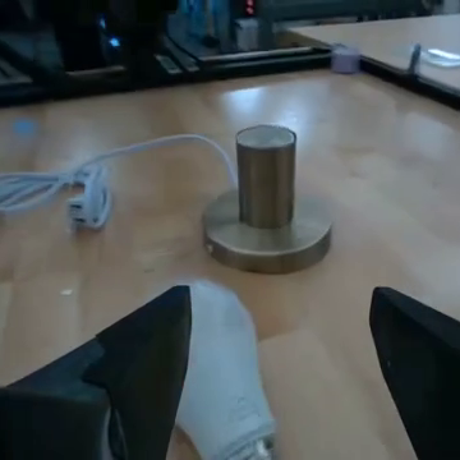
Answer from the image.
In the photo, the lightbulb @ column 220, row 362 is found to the left of the gripper.
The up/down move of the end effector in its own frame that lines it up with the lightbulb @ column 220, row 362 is 2 in down.
